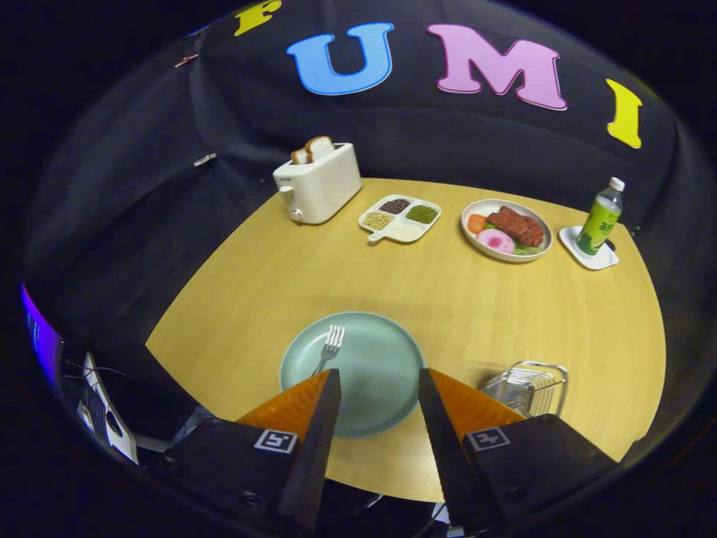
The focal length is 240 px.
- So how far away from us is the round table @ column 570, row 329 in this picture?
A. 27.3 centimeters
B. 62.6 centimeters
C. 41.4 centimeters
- A. 27.3 centimeters
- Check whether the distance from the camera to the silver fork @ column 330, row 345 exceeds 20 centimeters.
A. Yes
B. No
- A. Yes
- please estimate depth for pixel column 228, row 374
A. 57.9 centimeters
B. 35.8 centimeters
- B. 35.8 centimeters
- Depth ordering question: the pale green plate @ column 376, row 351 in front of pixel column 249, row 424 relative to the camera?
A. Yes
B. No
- B. No
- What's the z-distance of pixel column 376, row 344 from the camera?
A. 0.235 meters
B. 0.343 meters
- B. 0.343 meters
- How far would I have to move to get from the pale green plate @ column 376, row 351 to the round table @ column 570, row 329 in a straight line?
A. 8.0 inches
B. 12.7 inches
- B. 12.7 inches
